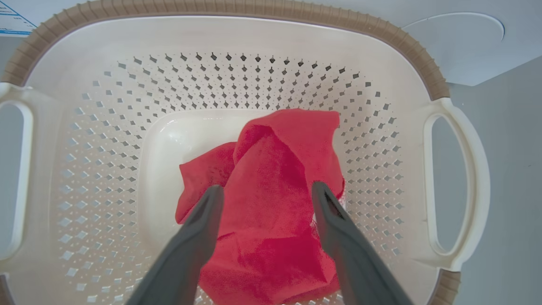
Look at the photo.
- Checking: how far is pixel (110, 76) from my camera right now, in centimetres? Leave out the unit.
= 18.7
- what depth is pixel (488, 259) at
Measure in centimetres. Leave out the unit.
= 28.4
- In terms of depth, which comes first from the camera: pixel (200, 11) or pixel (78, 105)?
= pixel (200, 11)
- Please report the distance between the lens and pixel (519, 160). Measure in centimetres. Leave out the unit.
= 30.8
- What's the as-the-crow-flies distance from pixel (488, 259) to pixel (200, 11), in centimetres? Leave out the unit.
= 42.6
